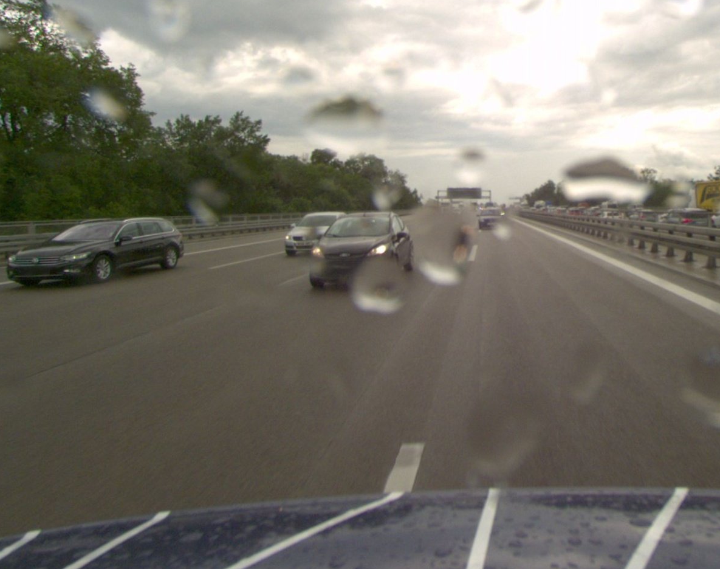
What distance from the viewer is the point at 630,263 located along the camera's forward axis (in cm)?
1301

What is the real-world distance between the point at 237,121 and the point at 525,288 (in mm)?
45008

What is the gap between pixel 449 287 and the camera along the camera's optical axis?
11.2 metres

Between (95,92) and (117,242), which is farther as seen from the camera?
(95,92)

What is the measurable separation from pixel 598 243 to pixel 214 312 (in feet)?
47.2

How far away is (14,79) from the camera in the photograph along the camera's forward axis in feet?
113

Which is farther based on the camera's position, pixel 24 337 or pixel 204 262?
pixel 204 262

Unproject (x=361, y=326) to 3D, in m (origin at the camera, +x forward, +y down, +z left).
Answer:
(8.26, 0.56, -0.13)

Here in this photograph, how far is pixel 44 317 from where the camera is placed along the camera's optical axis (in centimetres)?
1102

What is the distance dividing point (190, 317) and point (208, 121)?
43428 mm

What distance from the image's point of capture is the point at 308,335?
7.90 meters

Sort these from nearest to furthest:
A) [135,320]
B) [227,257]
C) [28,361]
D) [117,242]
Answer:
1. [28,361]
2. [135,320]
3. [117,242]
4. [227,257]

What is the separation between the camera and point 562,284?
34.2 feet

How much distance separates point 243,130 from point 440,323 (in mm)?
46199

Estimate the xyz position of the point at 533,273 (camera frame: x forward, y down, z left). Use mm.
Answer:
(12245, -210, -4036)

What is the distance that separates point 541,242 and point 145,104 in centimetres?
3425

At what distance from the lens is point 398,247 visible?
38.4ft

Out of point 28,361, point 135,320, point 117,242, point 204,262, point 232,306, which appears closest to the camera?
point 28,361

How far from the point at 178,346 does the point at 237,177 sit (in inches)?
1683

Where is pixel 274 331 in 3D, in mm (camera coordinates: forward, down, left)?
(8264, 596, 1037)

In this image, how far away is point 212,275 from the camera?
16301 millimetres

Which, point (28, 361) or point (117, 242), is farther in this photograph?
point (117, 242)

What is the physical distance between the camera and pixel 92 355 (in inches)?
307
